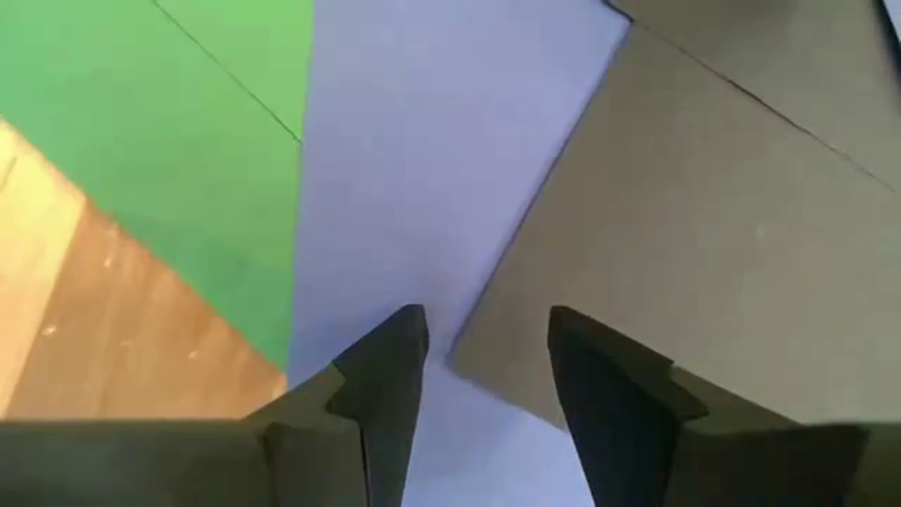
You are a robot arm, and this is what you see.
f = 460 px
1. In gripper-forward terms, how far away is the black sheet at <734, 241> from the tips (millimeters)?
In the pointing direction, the distance still to close between the jaws and the black sheet at <734, 241> is 45mm.
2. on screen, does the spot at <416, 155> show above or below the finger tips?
The spot at <416, 155> appears above the finger tips in the camera image.
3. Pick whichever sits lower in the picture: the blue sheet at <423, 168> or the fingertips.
The fingertips are lower in the picture.
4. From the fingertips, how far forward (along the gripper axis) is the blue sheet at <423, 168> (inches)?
In the gripper's forward direction, the gap from the tips to the blue sheet at <423, 168> measures 0.5in.
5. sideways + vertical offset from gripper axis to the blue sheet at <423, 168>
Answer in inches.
The sideways and vertical offset from the gripper's axis to the blue sheet at <423, 168> is 0.7in left and 1.5in up.
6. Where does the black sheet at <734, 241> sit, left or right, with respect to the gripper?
From the hand's current position, the black sheet at <734, 241> is to the right.
